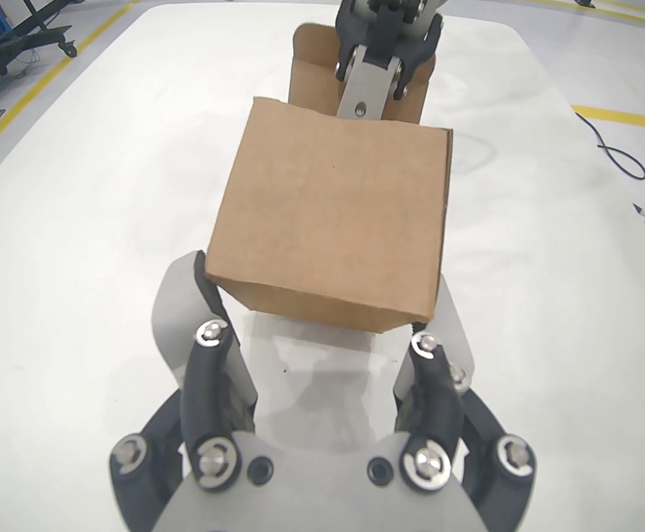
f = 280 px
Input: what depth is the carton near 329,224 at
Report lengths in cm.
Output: 10.0
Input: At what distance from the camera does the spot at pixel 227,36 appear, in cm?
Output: 37.5
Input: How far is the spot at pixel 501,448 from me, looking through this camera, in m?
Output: 0.067
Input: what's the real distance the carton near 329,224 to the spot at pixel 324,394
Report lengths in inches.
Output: 4.0
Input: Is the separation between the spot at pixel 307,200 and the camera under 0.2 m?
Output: Yes
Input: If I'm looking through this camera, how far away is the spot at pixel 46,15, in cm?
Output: 211.7
